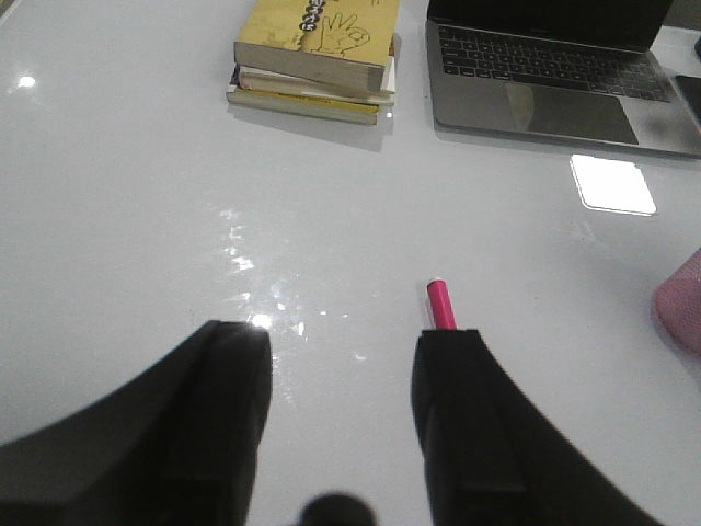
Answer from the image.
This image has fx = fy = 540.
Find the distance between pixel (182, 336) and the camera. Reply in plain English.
Pixel (182, 336) appears at a camera distance of 0.380 m.
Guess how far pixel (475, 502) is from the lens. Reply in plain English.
From the lens, pixel (475, 502) is about 0.073 m away.
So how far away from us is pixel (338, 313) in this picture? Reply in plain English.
The distance from the camera to pixel (338, 313) is 0.408 m.
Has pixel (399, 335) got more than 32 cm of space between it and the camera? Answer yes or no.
Yes.
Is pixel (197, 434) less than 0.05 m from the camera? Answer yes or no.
No.
